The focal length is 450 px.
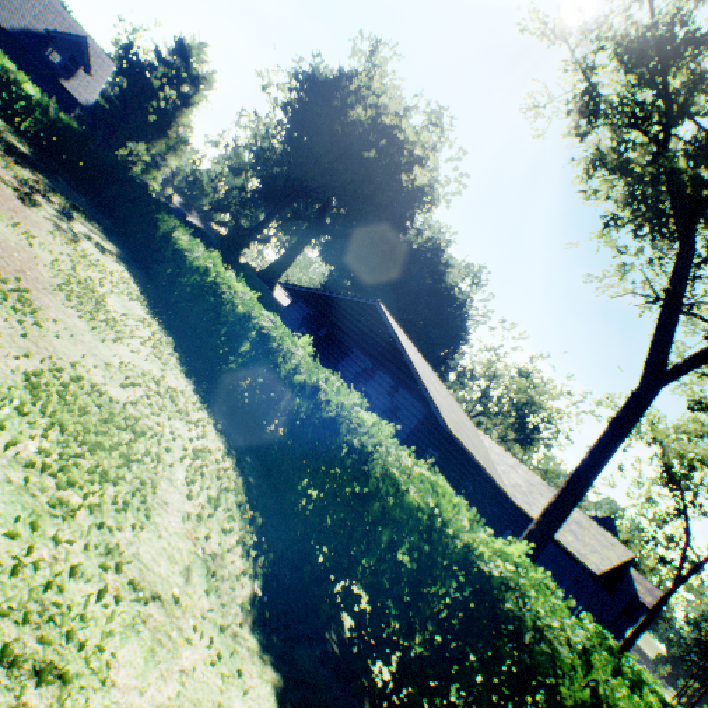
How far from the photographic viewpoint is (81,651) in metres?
3.72

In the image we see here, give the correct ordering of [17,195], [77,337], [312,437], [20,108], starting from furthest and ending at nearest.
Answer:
1. [20,108]
2. [17,195]
3. [312,437]
4. [77,337]

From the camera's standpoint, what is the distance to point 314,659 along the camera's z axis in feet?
23.3

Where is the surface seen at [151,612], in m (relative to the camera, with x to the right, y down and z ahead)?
(-2.05, 2.57, 4.59)

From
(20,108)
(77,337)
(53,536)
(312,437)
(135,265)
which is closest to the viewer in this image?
(53,536)

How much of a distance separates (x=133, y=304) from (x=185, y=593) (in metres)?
8.58

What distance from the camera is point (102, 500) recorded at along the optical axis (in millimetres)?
4616

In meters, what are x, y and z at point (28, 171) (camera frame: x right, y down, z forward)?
(-11.82, -6.65, 14.97)

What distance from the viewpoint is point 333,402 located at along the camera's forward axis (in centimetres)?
969

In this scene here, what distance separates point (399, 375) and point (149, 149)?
64.4 metres

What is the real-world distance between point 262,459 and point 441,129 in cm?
4911

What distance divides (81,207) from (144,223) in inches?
101

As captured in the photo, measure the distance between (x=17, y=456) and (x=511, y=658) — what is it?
6.39m

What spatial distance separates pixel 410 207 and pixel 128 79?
133 ft

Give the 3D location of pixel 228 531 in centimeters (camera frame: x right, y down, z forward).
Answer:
(-177, 244, 637)

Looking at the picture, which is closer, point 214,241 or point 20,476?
point 20,476

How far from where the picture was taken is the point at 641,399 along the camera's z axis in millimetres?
13708

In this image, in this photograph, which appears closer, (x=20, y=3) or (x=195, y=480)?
(x=195, y=480)

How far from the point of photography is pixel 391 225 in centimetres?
4739

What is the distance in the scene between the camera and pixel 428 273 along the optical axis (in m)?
53.3

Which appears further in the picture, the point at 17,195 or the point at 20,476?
the point at 17,195

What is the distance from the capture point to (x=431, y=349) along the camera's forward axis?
5984 cm

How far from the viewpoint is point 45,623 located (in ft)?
11.6
